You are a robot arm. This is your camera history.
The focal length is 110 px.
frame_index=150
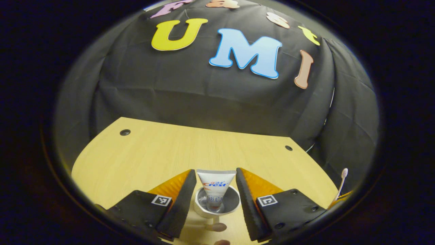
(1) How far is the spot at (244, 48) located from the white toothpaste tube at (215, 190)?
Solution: about 65cm
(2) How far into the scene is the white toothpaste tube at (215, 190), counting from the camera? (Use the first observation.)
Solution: about 12cm
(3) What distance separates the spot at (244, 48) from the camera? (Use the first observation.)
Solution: about 42cm
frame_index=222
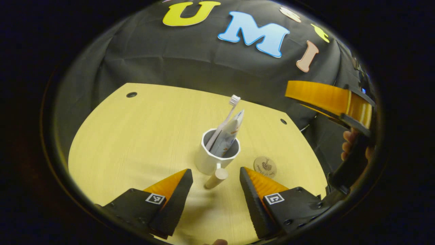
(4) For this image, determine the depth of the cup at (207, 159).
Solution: about 19cm
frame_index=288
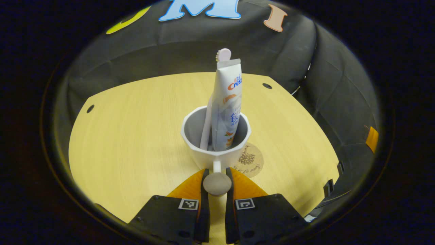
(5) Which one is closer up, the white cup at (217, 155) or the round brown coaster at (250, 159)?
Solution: the white cup
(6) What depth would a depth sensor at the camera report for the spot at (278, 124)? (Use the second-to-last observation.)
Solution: about 55cm
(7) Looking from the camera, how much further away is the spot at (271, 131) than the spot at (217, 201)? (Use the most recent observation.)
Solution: about 13cm
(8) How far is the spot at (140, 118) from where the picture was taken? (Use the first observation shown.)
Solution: about 55cm
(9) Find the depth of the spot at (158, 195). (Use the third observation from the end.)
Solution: about 6cm
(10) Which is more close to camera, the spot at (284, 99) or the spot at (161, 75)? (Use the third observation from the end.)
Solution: the spot at (161, 75)
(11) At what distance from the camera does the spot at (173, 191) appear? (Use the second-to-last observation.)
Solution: about 8cm
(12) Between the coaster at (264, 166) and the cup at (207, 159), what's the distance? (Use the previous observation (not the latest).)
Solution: about 21cm
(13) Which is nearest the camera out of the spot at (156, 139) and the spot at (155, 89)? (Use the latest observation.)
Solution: the spot at (156, 139)
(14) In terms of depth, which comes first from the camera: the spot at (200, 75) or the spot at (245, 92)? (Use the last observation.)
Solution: the spot at (245, 92)
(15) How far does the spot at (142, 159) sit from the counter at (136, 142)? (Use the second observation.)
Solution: about 6cm
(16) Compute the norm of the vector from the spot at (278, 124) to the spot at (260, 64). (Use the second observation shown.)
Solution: about 42cm
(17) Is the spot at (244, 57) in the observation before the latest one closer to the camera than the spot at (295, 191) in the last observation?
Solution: no
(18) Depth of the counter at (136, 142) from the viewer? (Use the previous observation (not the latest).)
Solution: about 23cm
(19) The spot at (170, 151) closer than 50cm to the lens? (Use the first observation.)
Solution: yes
